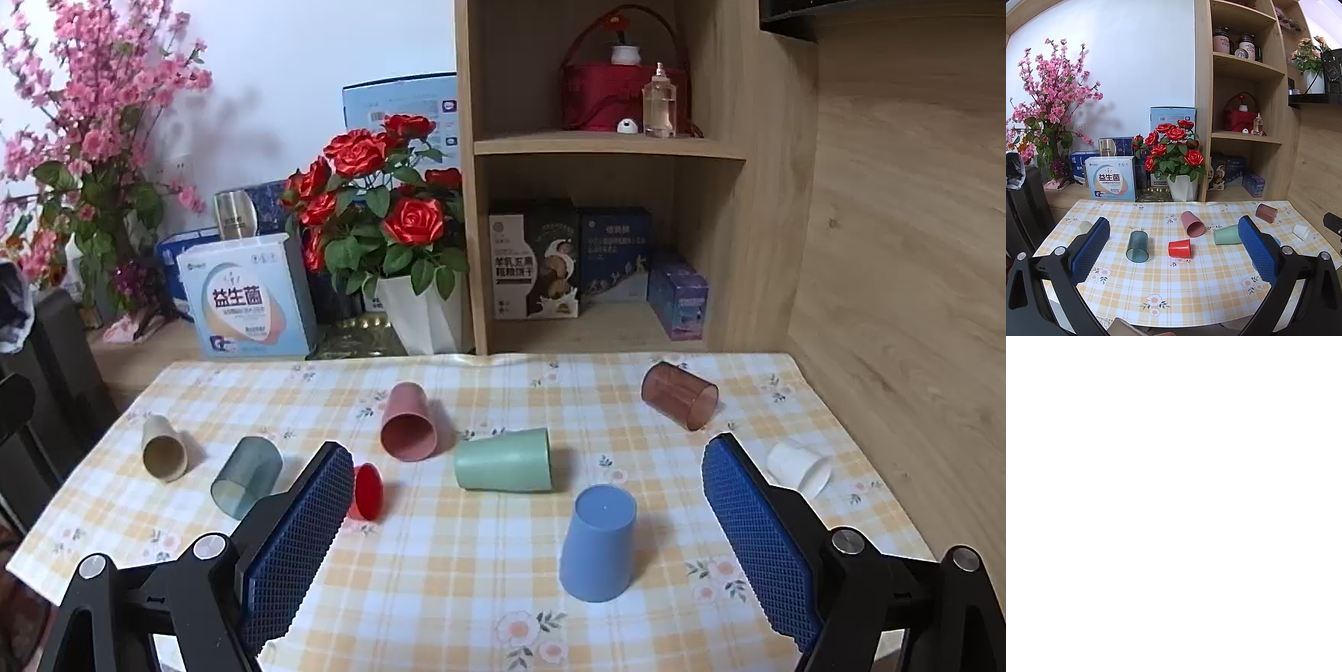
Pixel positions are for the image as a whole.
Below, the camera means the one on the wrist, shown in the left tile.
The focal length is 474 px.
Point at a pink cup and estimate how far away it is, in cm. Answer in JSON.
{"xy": [410, 421], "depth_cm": 59.2}
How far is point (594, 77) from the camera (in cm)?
75.9
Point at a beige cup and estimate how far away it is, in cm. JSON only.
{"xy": [166, 446], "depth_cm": 51.5}
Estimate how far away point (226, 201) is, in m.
0.824
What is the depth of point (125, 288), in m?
0.931
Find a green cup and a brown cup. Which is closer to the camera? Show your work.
Green cup: at (505, 462), depth ≈ 48.9 cm
Brown cup: at (679, 398), depth ≈ 59.3 cm
Comparison: 48.9 < 59.3
Closer to the camera: green cup
